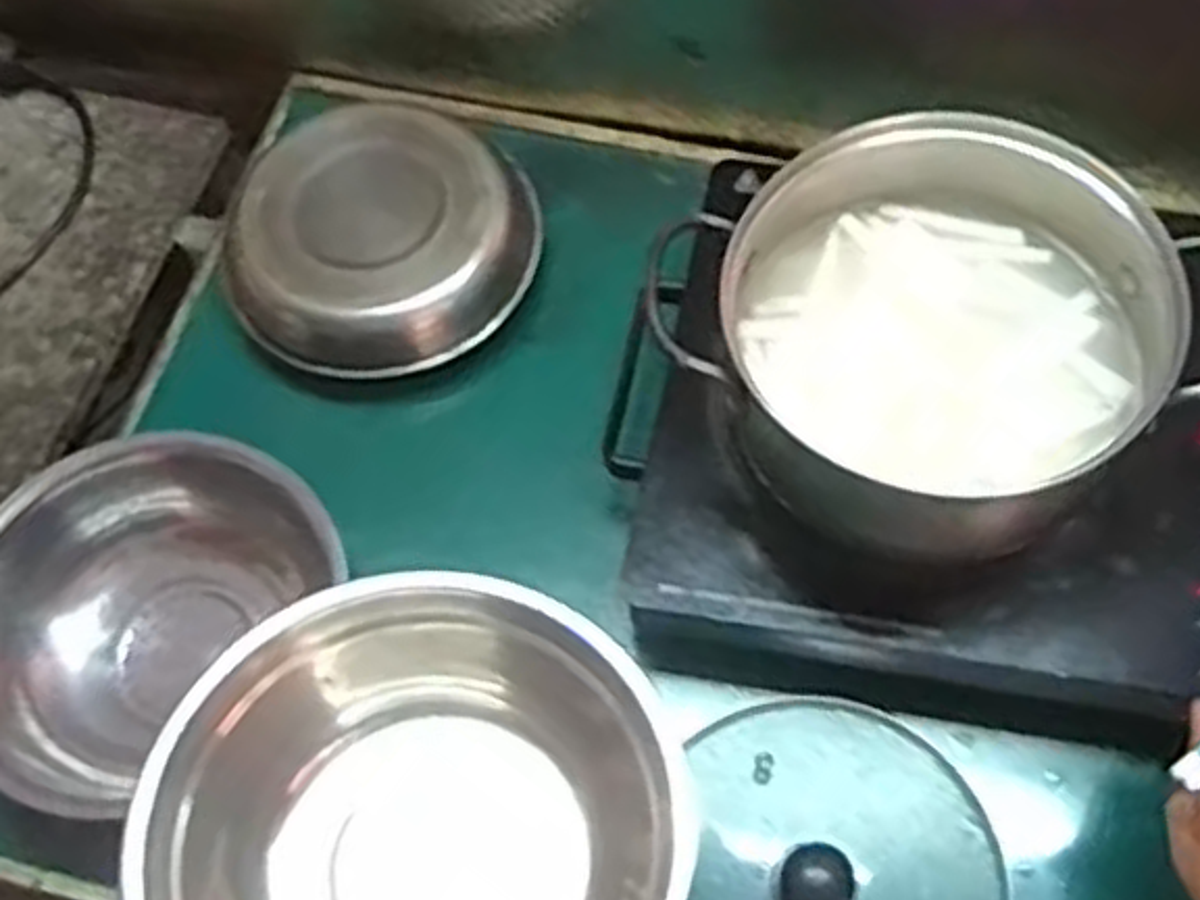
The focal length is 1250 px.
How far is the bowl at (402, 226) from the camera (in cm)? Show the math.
Opposite edges: (222, 242), (544, 242)
Real size ≈ 21.0 cm
Size in the image = 544 − 222 = 322 px
Distance from the camera = focal length × real size / size in the image = 1250 × 21.0 / 322 = 81.5 cm
